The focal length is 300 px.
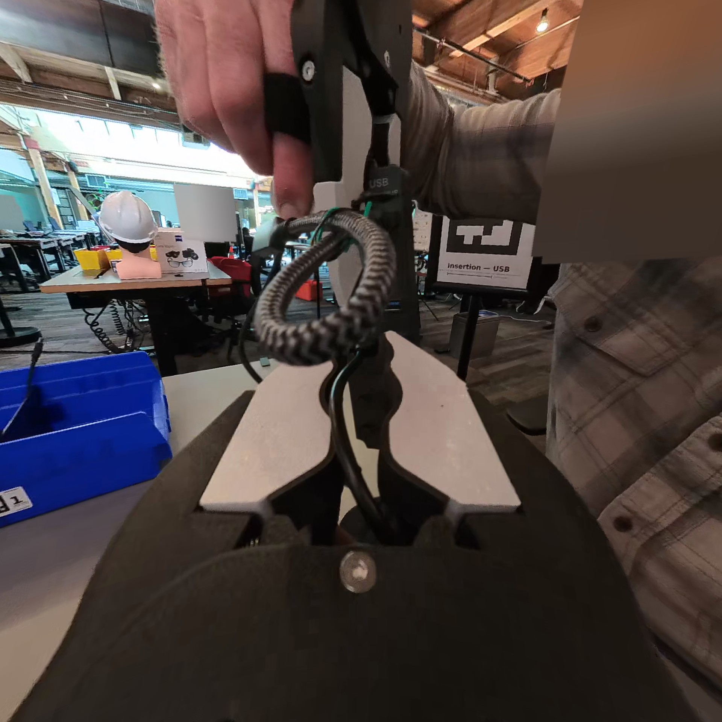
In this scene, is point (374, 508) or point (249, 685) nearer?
point (249, 685)

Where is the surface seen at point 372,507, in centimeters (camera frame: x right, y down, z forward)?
(0.3, 3.9, 8.0)

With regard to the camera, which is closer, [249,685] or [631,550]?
[249,685]

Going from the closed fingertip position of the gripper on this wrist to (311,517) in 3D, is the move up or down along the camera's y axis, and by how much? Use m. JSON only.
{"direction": "down", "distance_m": 0.049}

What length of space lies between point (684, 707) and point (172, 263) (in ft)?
6.846

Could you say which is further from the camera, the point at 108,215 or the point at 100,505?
the point at 108,215

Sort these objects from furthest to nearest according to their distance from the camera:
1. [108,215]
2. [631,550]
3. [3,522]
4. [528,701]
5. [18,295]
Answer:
[18,295], [108,215], [3,522], [631,550], [528,701]

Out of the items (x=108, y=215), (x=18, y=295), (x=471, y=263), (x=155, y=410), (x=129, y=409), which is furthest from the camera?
(x=18, y=295)

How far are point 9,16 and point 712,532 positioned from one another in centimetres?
486.6

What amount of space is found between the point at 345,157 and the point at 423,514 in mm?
140

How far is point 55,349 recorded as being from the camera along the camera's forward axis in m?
2.609

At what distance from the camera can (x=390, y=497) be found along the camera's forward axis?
0.073 meters

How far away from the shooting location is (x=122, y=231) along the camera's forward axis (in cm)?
134.4

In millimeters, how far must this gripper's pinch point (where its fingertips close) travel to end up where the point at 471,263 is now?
638

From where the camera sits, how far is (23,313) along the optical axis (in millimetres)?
3548

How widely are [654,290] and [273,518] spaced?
1.030ft

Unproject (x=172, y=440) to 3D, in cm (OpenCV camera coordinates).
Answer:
(-28.0, 11.7, 44.9)

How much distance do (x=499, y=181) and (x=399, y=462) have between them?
1.151ft

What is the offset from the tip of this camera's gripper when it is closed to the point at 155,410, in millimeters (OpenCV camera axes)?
(-296, 82, 292)

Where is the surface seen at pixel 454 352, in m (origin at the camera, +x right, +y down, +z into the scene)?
(0.853, -0.081, 2.775)

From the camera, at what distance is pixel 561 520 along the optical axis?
60 millimetres

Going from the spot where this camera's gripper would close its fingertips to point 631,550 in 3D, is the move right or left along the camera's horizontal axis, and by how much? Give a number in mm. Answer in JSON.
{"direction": "right", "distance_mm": 213}

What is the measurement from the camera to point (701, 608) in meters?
0.211

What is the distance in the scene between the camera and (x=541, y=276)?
2.098ft

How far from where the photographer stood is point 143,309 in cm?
353.9

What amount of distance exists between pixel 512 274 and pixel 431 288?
7.13 inches

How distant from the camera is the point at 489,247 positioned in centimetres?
66.0
